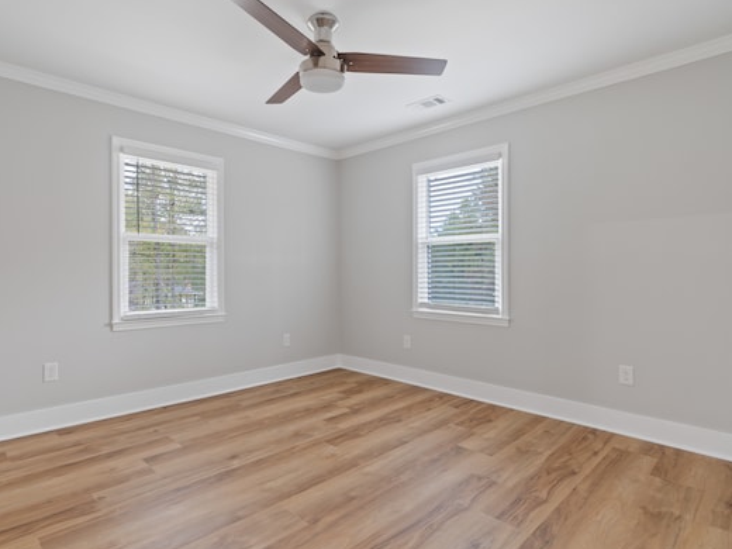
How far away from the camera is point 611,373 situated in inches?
125

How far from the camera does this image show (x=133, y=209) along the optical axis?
337 cm

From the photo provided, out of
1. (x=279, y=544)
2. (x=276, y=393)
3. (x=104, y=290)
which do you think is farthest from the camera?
(x=276, y=393)

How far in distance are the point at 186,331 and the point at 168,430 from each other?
3.17 ft

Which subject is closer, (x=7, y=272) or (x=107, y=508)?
(x=107, y=508)

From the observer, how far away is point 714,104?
2.80 m

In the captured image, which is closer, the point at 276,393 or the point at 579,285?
the point at 579,285

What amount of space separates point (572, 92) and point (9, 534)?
14.2 ft

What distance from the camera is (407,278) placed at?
444cm

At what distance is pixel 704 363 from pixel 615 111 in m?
1.80

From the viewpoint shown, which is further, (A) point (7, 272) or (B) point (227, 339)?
(B) point (227, 339)

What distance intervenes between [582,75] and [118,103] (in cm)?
357

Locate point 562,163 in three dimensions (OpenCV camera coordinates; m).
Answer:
(1.52, -0.87, 3.40)

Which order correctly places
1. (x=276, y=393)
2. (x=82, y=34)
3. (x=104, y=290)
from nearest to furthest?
1. (x=82, y=34)
2. (x=104, y=290)
3. (x=276, y=393)

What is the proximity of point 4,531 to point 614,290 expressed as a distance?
3.79 m

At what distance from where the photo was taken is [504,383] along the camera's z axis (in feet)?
12.2

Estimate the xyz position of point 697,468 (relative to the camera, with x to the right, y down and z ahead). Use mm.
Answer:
(1917, 1125, 2605)

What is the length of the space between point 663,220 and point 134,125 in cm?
403

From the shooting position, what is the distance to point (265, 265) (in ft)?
14.2

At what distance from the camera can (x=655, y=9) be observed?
2391 mm

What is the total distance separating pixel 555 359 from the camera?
3.44 m

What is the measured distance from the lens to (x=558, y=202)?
135 inches

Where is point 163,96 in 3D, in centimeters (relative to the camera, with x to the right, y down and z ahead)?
(-165, -145, 329)
